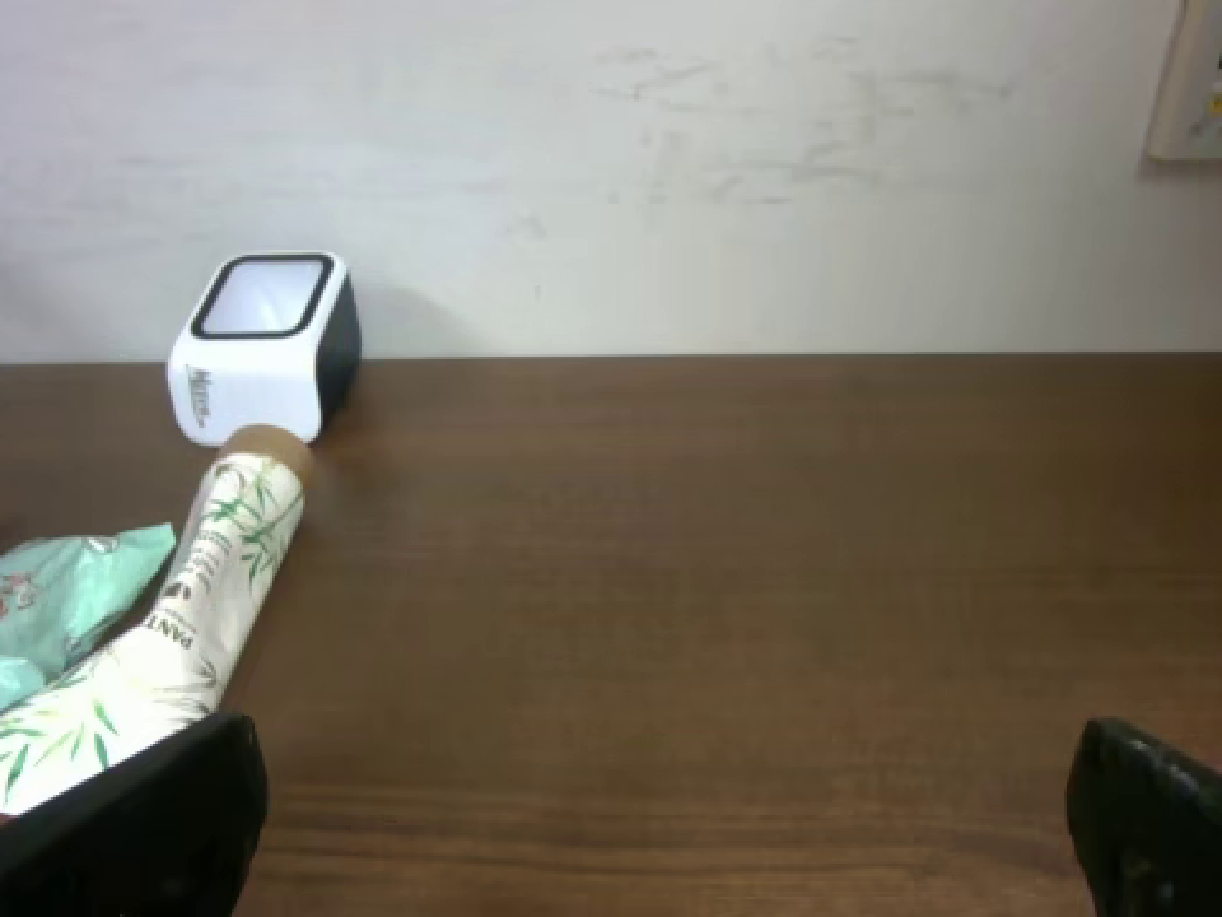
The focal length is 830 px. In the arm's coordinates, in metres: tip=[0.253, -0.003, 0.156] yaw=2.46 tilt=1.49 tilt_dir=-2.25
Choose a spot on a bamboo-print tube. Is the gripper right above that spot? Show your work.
Bamboo-print tube: at (146, 686)
Where the gripper would land: below the picture
Error right in the picture ≈ -0.185 m
Error up in the picture ≈ 0.146 m
Picture right, in the arm's axes = (cos(yaw), sin(yaw)) = (cos(2.46), sin(2.46)) = (-0.777, 0.630)
Picture up, in the arm's axes = (-sin(yaw), cos(yaw)) = (-0.630, -0.777)
Move = error right × picture right + error up × picture up = -0.185 × (-0.777, 0.630) + 0.146 × (-0.630, -0.777) = (0.052, -0.230) m
Target = tip + move = (0.253, -0.003) + (0.052, -0.230) = (0.305, -0.233) m
Distance to move = √(0.052² + (-0.230)²) = 0.236 m
Lined up (within 0.02 m)? 0.236 ≥ 0.02, so no
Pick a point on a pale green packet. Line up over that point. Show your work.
Pale green packet: at (26, 615)
Where the gripper would land: below the picture
Error right in the picture ≈ -0.249 m
Error up in the picture ≈ 0.178 m
Picture right, in the arm's axes = (cos(yaw), sin(yaw)) = (cos(2.46), sin(2.46)) = (-0.777, 0.630)
Picture up, in the arm's axes = (-sin(yaw), cos(yaw)) = (-0.630, -0.777)
Move = error right × picture right + error up × picture up = -0.249 × (-0.777, 0.630) + 0.178 × (-0.630, -0.777) = (0.081, -0.295) m
Target = tip + move = (0.253, -0.003) + (0.081, -0.295) = (0.334, -0.298) m
Distance to move = √(0.081² + (-0.295)²) = 0.306 m
Lined up before moving (within 0.02 m)? 0.306 ≥ 0.02, so no
